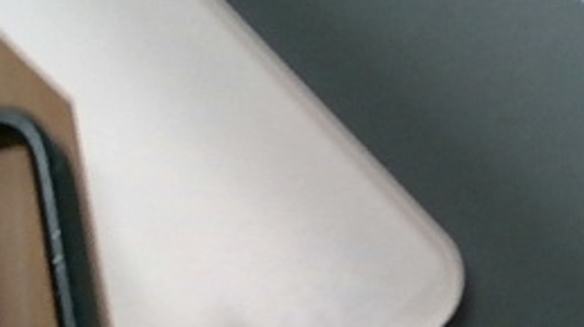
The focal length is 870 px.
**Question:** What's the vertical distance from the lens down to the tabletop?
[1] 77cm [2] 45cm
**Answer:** [2] 45cm

